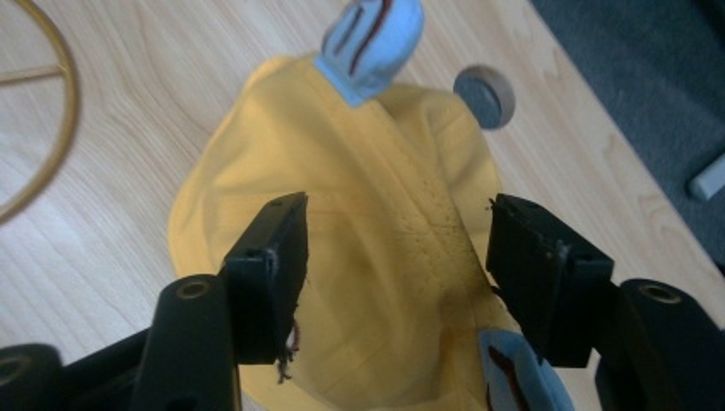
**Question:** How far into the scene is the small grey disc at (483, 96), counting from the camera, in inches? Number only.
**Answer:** 10.5

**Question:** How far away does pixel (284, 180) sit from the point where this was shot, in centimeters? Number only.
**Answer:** 11.6

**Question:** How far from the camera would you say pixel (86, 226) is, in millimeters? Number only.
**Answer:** 196

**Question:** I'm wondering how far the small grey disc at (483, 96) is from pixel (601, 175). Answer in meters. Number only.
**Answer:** 0.111

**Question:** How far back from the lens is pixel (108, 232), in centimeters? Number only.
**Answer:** 19.8

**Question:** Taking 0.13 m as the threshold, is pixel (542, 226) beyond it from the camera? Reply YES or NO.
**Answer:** NO

